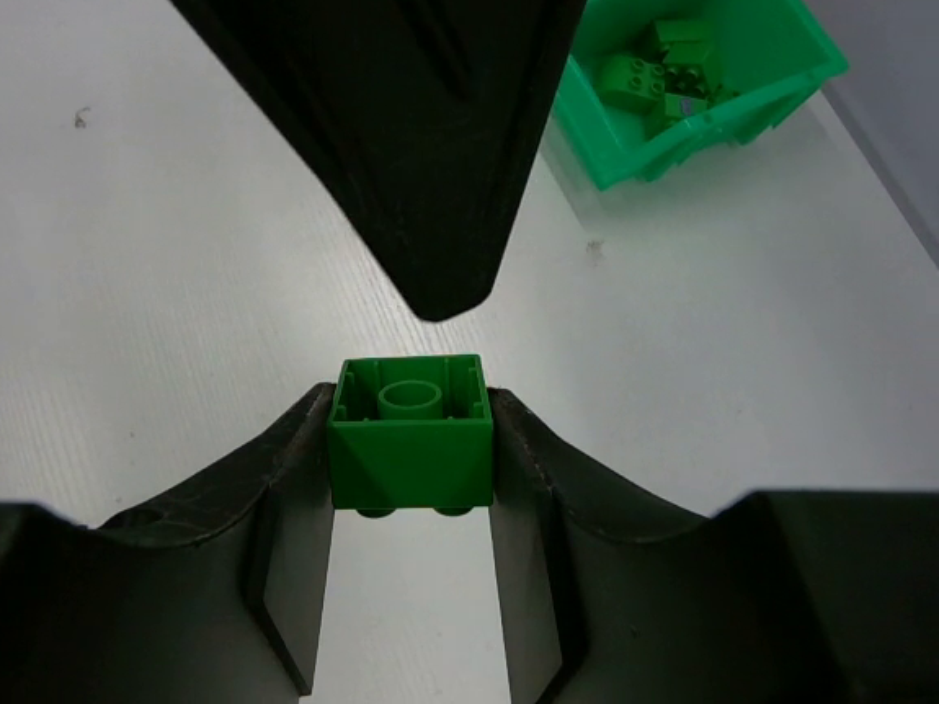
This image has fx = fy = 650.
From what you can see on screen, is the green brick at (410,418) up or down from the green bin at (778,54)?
Down
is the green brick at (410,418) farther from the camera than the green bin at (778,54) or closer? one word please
Closer
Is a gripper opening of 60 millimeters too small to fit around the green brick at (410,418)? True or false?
False
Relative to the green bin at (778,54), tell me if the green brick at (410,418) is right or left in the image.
Left
